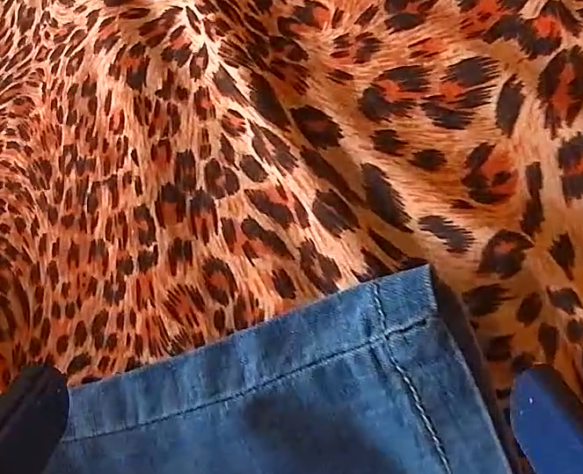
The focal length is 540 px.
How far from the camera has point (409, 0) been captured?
0.177 m

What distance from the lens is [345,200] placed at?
6.39 inches

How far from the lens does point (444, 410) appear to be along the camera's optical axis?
0.131 m

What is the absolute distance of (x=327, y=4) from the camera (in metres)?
0.184

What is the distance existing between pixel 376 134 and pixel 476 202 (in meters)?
0.038

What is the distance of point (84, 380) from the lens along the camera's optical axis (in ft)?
0.574

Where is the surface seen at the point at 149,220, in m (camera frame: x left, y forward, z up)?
(0.050, 0.184, 0.006)

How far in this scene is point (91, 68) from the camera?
21.0cm

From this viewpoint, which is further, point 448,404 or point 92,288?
point 92,288

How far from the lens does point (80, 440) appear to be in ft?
0.517

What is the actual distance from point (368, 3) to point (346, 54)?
0.90 inches

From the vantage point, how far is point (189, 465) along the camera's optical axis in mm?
148

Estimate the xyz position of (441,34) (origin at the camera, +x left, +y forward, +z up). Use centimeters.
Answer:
(-5.1, 17.0, 6.8)

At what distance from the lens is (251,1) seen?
195mm

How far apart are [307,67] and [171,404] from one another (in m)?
0.119

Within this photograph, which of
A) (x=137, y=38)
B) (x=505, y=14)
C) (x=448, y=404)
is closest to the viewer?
(x=448, y=404)

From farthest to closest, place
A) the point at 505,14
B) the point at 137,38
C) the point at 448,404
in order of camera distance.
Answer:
the point at 137,38
the point at 505,14
the point at 448,404

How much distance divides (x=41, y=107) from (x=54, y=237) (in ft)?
0.206

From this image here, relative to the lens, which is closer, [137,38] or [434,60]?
[434,60]

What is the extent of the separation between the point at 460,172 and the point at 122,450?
13.5 cm

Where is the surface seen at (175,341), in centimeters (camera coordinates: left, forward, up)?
(3.7, 17.0, -3.4)

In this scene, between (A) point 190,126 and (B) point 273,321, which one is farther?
(A) point 190,126

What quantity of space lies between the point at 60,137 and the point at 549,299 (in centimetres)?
18.9
